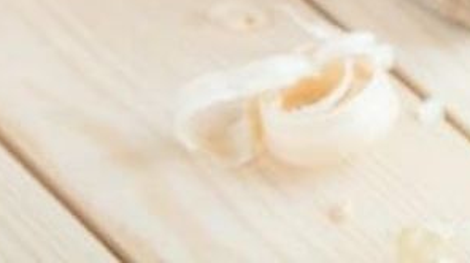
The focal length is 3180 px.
The maximum extent of the curled wood shaving at (294, 103) is roughly 4.8 centimeters.
